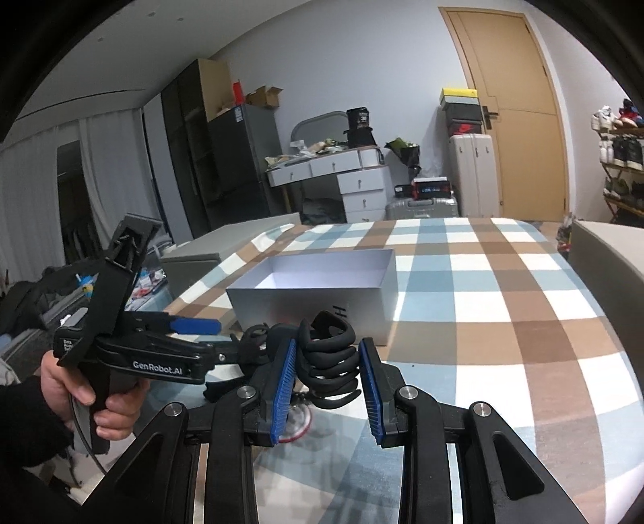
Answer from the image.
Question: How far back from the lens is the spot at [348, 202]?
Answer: 182.7cm

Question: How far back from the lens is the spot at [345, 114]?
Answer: 182.0cm

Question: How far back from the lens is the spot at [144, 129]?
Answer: 216.9cm

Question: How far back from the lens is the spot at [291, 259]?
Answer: 34.2cm

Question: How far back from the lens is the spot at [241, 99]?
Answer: 191.3cm

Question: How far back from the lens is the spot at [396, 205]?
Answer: 146.3cm

